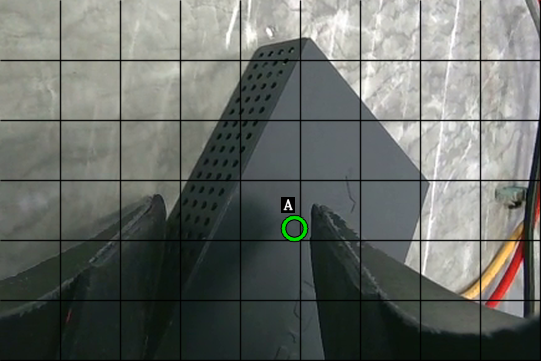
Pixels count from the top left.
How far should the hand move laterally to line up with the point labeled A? 0.019 meters to the right
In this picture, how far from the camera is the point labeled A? 0.161 meters
